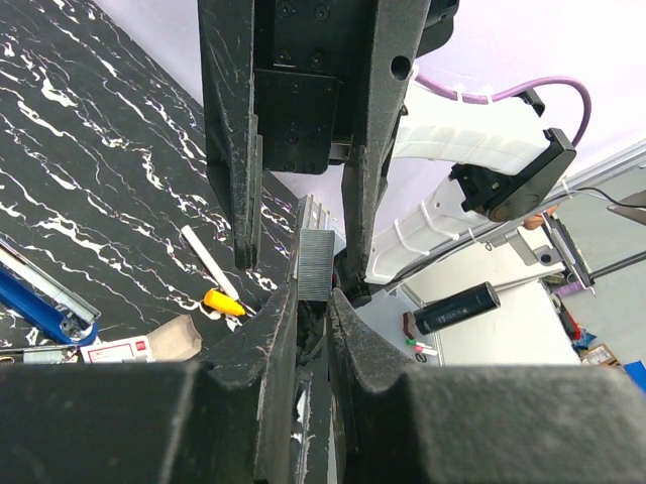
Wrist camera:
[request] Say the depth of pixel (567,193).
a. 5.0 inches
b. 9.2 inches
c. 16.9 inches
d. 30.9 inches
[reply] d
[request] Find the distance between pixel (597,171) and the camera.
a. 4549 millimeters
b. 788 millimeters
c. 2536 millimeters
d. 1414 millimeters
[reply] b
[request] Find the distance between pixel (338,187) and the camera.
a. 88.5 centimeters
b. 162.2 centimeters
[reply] a
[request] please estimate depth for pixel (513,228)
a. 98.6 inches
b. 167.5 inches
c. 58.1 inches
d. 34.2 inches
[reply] d
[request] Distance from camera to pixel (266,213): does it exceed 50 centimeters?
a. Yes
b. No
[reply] a
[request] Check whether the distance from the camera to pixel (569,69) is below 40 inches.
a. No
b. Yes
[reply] b
